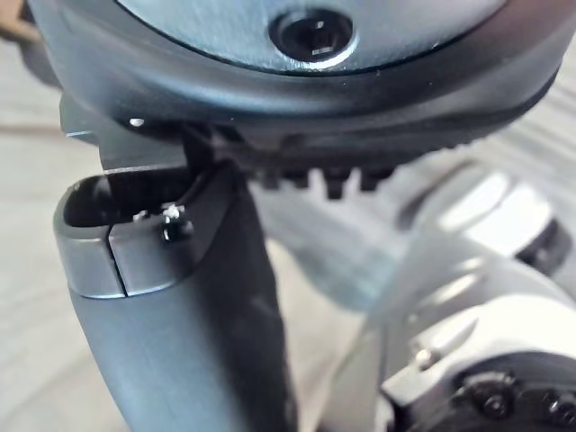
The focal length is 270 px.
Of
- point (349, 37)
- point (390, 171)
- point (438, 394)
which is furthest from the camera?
point (438, 394)

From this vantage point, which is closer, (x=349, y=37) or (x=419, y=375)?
(x=349, y=37)

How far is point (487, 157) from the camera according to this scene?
1.674 feet

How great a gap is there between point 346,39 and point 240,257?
0.047 metres

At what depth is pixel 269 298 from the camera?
2.89 inches

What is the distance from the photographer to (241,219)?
6.3 cm

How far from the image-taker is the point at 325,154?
64 mm

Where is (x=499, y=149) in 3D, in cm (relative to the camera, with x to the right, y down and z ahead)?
(38.0, -12.8, 49.9)

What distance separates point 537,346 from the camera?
11.1 centimetres

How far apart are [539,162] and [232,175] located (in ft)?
2.039

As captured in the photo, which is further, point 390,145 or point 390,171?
point 390,171

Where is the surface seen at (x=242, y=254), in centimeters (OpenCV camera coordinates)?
(-1.2, 0.8, 6.3)

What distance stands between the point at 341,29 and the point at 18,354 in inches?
8.25

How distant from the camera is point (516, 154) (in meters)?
0.490

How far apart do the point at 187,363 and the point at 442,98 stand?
6.8 cm

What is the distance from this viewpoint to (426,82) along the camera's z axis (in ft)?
0.151

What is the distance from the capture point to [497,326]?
0.126m

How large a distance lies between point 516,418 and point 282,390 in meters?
0.087

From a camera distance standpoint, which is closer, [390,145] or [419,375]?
[390,145]

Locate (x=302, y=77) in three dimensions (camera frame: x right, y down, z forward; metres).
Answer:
(0.002, -0.025, 0.048)

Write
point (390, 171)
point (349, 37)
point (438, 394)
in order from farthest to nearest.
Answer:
point (438, 394), point (390, 171), point (349, 37)

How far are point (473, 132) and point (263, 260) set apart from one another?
2.33 inches

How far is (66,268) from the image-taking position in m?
0.046
